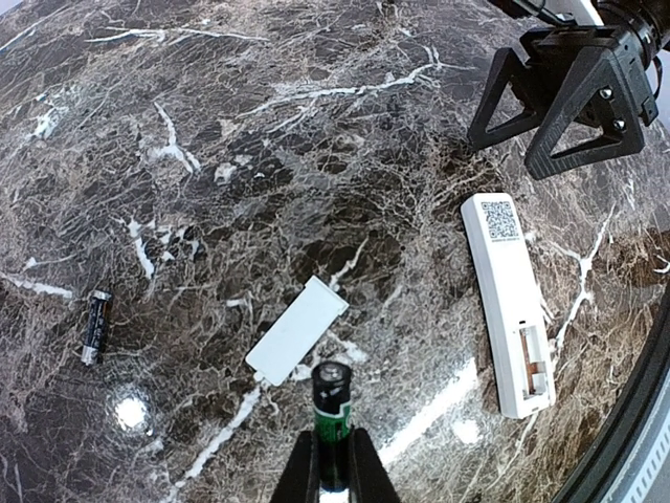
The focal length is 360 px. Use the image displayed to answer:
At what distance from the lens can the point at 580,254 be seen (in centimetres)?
25.1

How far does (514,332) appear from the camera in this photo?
197 mm

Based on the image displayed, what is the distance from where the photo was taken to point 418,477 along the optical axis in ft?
0.597

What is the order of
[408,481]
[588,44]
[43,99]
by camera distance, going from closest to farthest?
[588,44]
[408,481]
[43,99]

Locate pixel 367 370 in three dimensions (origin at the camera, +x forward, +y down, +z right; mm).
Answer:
(197, 67, 24)

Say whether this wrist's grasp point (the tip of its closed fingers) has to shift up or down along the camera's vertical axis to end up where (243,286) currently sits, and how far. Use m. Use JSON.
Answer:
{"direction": "up", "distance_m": 0.035}

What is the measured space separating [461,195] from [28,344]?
30.7cm

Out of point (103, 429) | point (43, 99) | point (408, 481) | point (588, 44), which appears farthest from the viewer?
point (43, 99)

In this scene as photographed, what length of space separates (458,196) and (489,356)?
11.3 centimetres

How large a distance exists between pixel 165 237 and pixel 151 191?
0.111 ft

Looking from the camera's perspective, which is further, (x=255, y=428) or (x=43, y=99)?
(x=43, y=99)

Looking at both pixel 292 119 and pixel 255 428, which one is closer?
pixel 255 428

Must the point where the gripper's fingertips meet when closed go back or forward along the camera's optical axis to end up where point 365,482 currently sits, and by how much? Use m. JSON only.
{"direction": "back", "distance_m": 0.027}

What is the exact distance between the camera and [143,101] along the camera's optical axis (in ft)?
0.735

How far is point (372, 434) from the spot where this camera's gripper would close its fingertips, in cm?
10.9

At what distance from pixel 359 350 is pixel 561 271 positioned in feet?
0.580

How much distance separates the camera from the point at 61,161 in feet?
0.656

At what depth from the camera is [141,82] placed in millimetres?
228

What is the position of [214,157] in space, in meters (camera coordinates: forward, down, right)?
(0.219, -0.061, -0.072)

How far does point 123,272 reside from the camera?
0.189m

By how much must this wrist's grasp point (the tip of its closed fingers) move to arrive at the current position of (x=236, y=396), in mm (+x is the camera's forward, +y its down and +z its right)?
(88, 24, -51)

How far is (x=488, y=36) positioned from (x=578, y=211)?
0.701ft

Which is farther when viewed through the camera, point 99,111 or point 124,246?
point 99,111

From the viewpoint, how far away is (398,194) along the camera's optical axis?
0.234 m

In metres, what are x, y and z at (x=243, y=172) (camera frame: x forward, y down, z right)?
(0.220, -0.051, -0.052)

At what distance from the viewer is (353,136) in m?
0.242

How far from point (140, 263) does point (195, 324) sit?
0.049 metres
